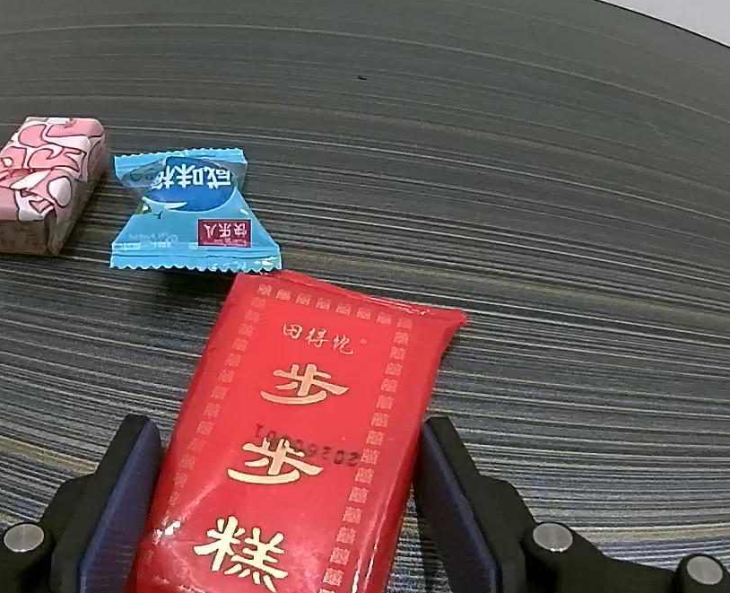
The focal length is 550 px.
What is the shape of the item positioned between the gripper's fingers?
It is a flat, elongated rectangle.
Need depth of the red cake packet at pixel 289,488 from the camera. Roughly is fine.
Approx. 10 cm.
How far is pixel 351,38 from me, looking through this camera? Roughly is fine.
Approx. 26 cm.
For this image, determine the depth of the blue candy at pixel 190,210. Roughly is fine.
Approx. 14 cm.
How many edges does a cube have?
Twelve edges.
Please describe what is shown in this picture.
A red packet with gold Chinese characters lies between two black gripper fingers on a dark, streaked surface, with a small blue wrapped item and a pink patterned block nearby.
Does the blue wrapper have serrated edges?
Yes, the blue wrapper has serrated edges.
